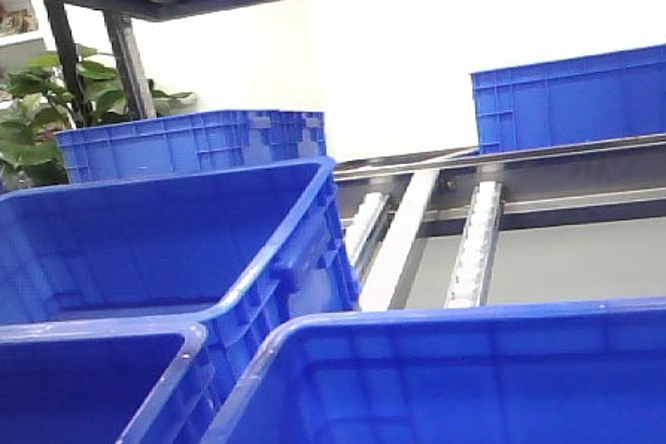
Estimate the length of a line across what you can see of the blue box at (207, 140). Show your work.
Physical size ≈ 69.0 cm
Opposite edges: (66, 156), (323, 128)
Size in pixels = √((323 − 66)² + (156 − 128)²) = 259 px
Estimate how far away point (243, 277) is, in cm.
56.5
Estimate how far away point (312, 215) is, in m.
0.695
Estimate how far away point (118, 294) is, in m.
0.921
